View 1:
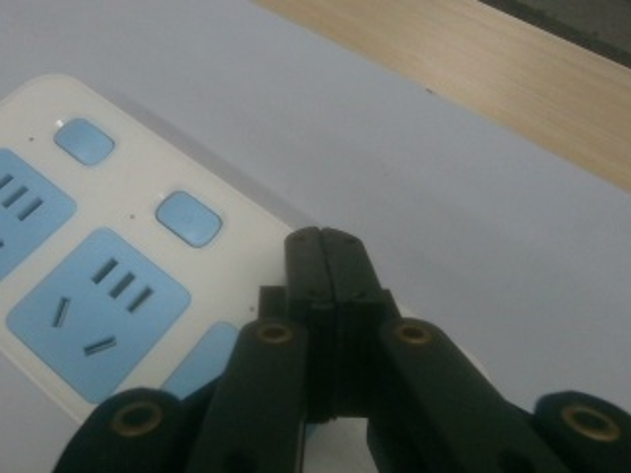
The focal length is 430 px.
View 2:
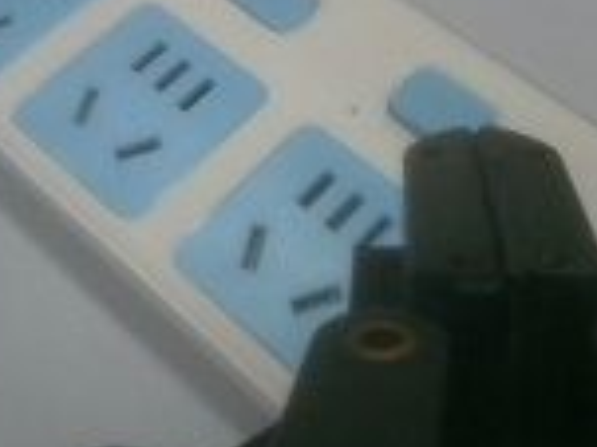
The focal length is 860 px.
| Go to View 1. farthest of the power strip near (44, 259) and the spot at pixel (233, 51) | The spot at pixel (233, 51). |
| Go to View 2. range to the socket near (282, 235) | 5.7 inches. |
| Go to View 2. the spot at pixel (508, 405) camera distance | 3.2 inches. |
